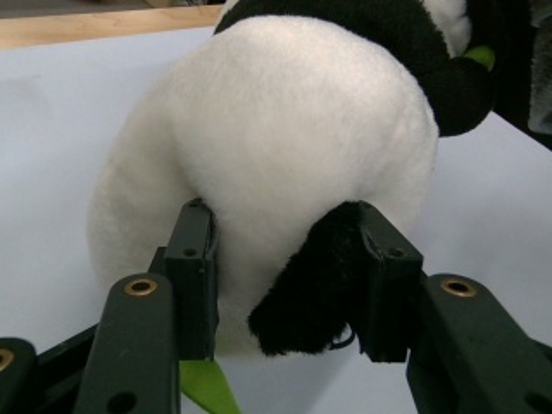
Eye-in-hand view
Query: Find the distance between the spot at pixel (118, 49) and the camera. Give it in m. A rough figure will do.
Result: 0.30 meters
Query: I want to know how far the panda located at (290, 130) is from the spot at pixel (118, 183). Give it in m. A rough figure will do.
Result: 0.06 meters
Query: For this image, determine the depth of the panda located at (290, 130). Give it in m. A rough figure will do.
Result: 0.11 meters
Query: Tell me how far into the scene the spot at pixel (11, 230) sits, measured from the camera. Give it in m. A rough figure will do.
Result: 0.17 meters
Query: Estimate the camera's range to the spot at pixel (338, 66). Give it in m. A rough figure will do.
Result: 0.12 meters
